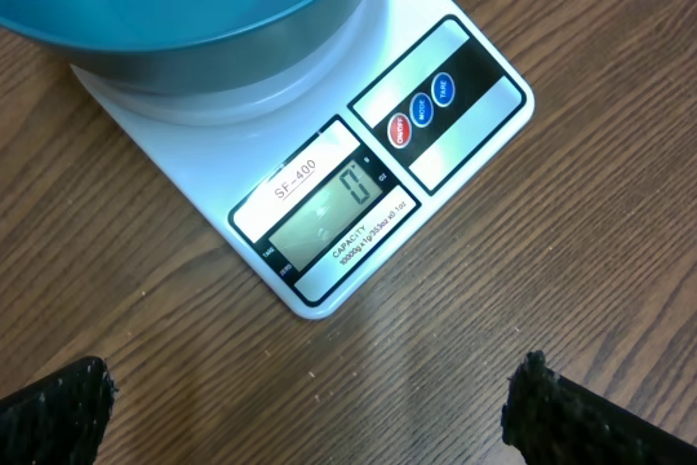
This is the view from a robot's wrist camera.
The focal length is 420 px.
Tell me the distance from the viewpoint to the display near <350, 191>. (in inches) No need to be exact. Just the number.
7
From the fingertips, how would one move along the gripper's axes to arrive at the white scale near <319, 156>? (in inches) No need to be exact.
right by 0 / up by 1 / forward by 4
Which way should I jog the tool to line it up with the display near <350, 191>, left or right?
right
